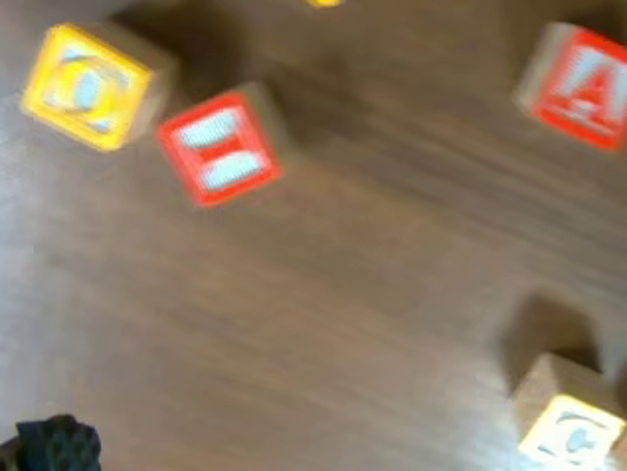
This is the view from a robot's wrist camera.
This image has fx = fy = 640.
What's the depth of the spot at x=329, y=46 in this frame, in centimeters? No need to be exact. 22 centimeters from the camera.
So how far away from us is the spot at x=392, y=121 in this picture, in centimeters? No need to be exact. Looks like 23 centimeters.
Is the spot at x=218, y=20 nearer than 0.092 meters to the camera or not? No
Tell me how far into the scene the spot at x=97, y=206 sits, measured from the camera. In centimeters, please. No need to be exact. About 26 centimeters from the camera.
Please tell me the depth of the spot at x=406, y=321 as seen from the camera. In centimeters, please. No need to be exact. The spot at x=406, y=321 sits about 26 centimeters away.
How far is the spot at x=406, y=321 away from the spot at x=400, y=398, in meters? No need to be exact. Roughly 0.04 meters in a straight line.
